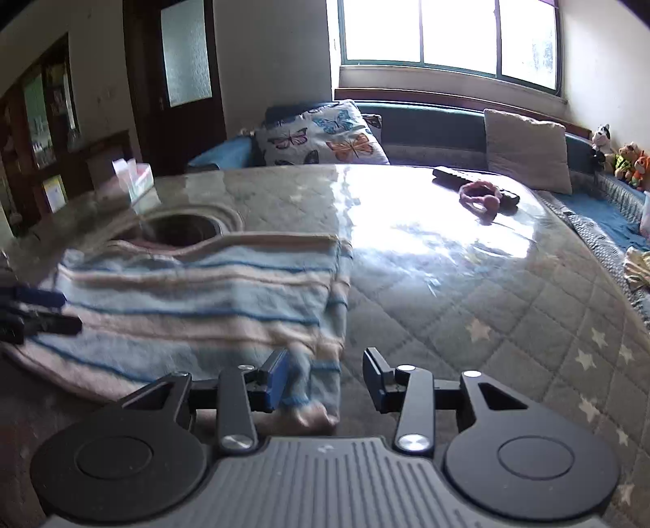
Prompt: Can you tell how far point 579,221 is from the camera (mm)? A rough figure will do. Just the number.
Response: 1036

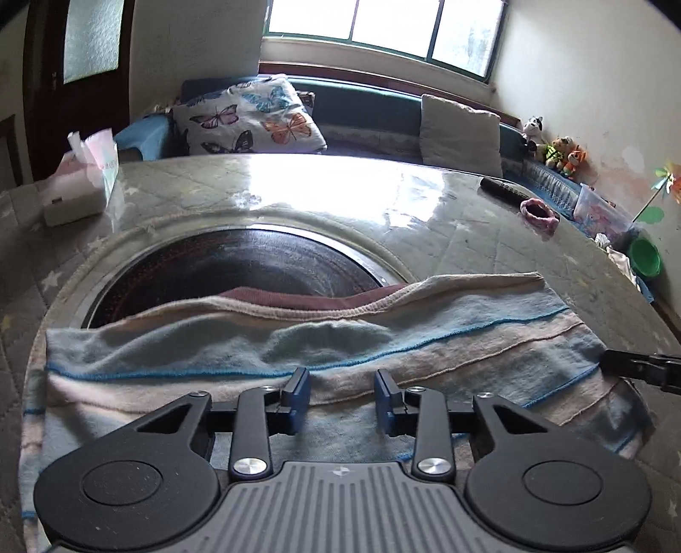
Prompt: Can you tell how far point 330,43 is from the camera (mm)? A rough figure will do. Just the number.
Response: 1744

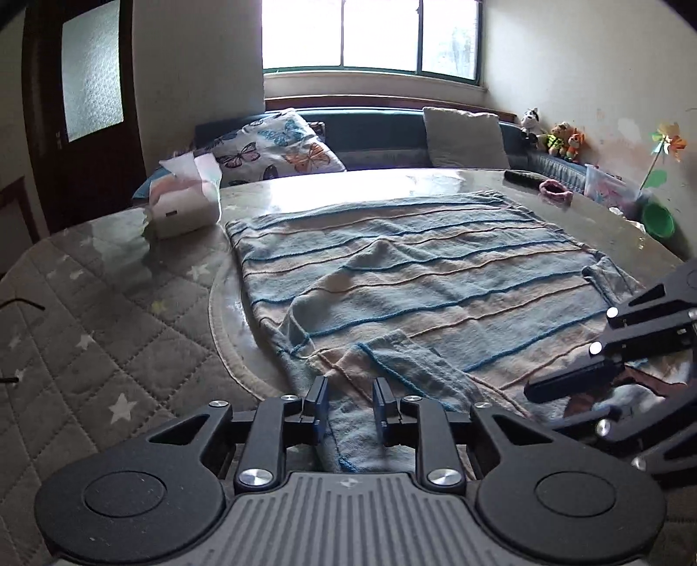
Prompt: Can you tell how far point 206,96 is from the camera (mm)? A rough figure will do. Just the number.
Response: 1404

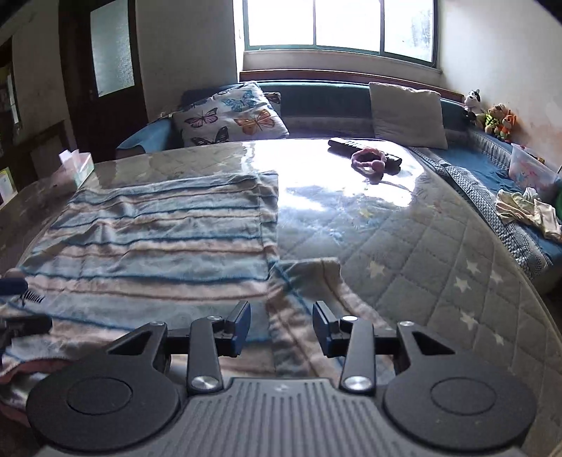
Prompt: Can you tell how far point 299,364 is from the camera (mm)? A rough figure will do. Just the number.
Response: 170

